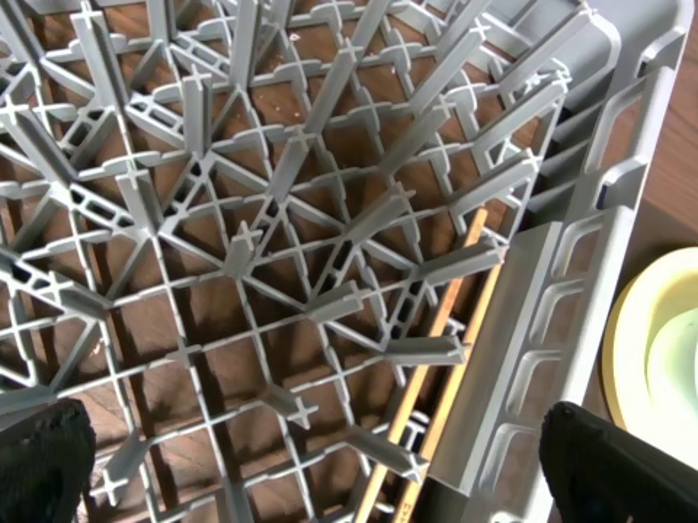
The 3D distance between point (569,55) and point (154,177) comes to 12 inches.
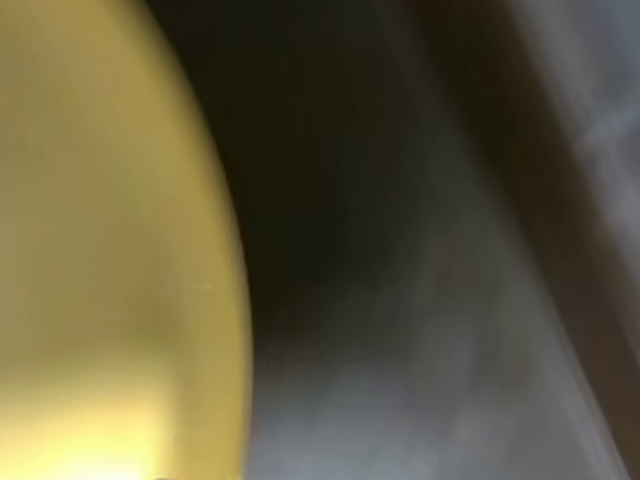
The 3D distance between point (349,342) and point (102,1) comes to 3 inches.
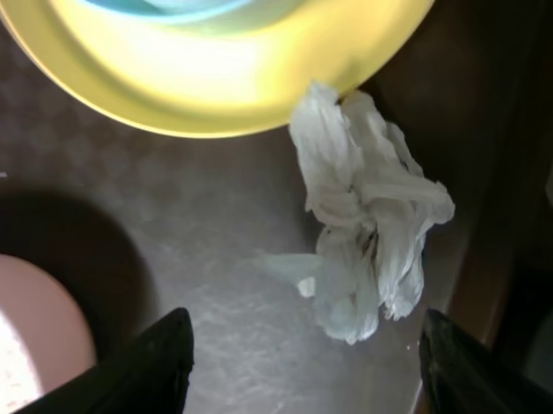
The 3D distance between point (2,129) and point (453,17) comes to 8 inches.
